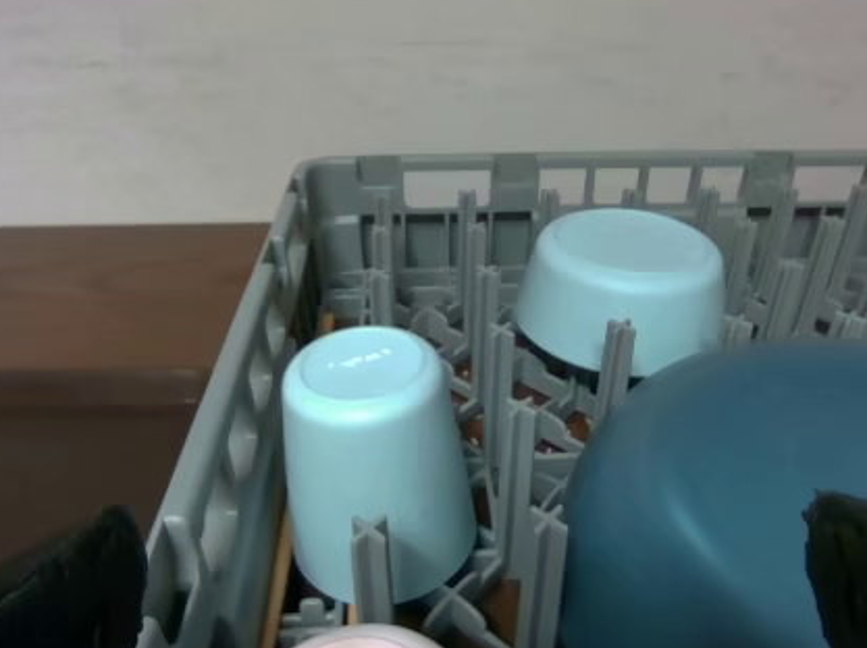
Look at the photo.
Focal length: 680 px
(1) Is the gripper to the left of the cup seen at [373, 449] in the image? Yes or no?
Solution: No.
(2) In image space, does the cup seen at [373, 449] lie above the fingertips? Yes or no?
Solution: Yes.
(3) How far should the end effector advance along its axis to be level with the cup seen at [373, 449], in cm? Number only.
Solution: 11.1
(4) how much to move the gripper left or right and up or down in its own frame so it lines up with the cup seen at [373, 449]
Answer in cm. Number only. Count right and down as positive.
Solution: -3.0, 6.2
